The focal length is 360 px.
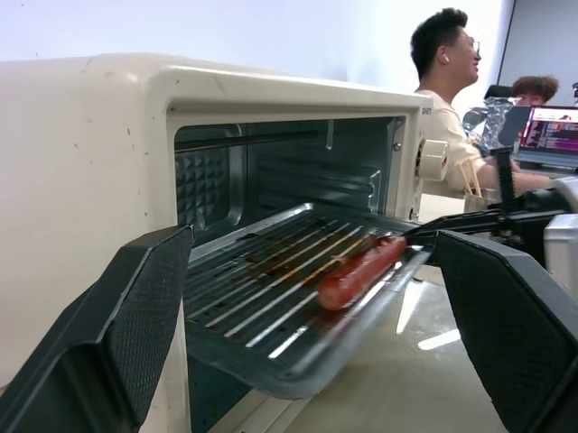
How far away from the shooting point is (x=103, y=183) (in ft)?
0.398

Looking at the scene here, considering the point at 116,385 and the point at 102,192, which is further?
the point at 102,192

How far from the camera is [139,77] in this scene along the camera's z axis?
0.348 feet

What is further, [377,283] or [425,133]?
[425,133]

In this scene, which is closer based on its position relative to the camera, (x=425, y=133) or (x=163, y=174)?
(x=163, y=174)

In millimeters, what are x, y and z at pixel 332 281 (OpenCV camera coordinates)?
(25, 37, 204)

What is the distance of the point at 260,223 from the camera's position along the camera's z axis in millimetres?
351

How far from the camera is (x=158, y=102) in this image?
0.359 feet

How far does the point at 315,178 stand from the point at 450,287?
31.1cm

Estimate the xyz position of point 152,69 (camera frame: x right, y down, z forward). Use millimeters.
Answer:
(-41, -45, 107)

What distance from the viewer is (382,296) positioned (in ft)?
0.694

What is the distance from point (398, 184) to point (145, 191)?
0.915ft

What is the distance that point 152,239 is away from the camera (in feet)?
0.278

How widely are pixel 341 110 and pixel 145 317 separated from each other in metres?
0.175

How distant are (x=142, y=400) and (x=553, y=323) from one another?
0.077 metres

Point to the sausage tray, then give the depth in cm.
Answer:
[298, 311], 20.5 cm

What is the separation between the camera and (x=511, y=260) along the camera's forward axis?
7.4 cm

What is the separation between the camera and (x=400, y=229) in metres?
0.317
